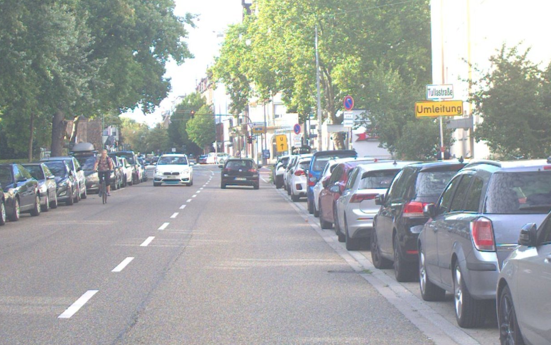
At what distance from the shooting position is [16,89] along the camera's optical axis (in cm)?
6389

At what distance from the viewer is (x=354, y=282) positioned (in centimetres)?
1962

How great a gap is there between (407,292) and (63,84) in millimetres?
48707

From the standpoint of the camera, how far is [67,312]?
15320mm

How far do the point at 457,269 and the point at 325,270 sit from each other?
7.31 metres

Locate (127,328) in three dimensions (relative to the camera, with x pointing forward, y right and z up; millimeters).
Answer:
(13892, -1333, -1395)

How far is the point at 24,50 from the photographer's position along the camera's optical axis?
6318 centimetres

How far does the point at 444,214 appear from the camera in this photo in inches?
623

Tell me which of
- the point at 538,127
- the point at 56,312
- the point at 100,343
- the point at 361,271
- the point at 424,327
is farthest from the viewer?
the point at 538,127

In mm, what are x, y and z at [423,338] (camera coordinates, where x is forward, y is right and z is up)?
(13311, 1277, -1414)

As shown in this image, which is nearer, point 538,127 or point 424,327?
point 424,327

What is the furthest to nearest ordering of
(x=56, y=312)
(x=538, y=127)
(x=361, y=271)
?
(x=538, y=127)
(x=361, y=271)
(x=56, y=312)

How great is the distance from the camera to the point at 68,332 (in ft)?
44.2

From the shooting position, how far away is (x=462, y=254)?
13.2 m

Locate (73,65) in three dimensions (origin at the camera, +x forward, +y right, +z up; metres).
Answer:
(69.52, -9.14, 4.81)

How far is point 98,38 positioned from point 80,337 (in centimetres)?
6441

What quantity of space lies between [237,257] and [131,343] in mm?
11699

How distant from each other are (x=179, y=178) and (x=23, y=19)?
23.0 metres

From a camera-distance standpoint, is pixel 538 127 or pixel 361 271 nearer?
pixel 361 271

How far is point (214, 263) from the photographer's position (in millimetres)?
22630

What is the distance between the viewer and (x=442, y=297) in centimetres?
1633

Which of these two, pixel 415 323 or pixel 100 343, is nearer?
pixel 100 343

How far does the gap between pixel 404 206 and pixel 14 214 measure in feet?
53.8
